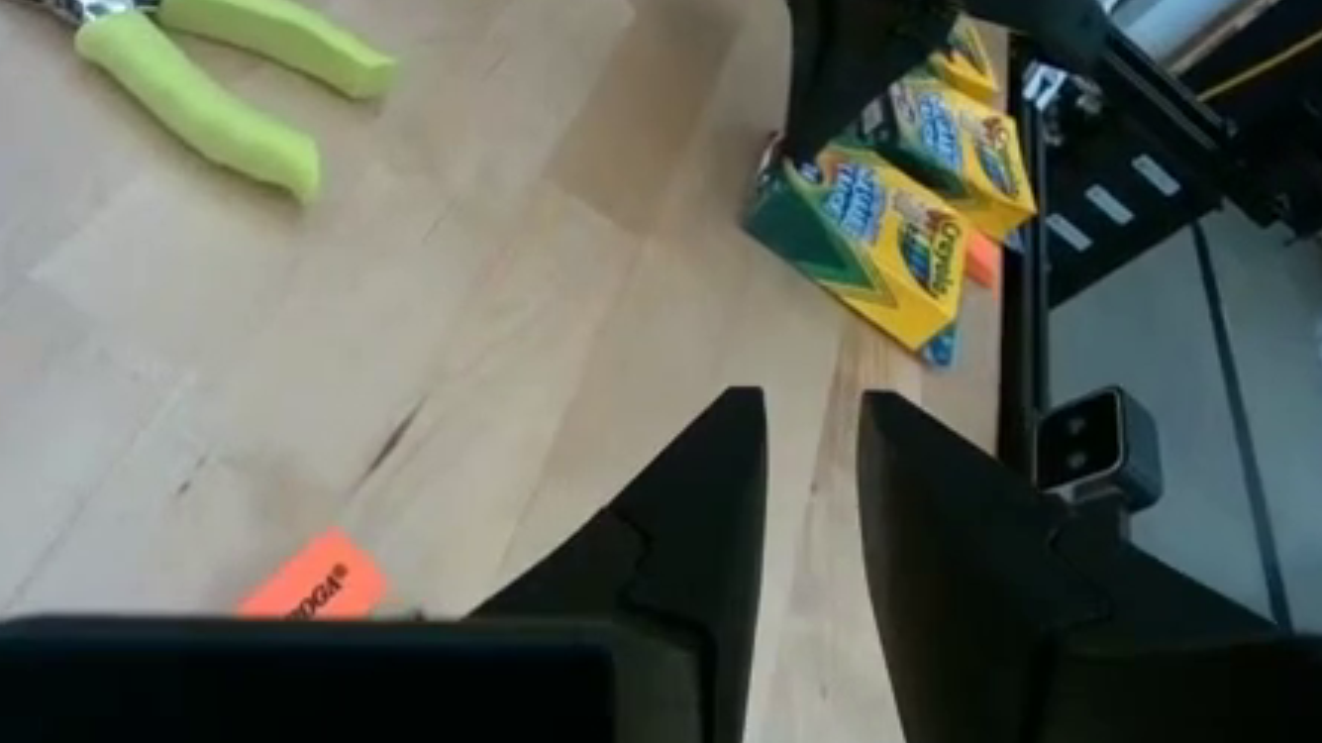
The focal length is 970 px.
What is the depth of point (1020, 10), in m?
0.342
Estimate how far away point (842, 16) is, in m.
0.396
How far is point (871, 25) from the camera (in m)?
0.388
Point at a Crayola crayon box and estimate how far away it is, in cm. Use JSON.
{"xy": [863, 227], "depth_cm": 41.6}
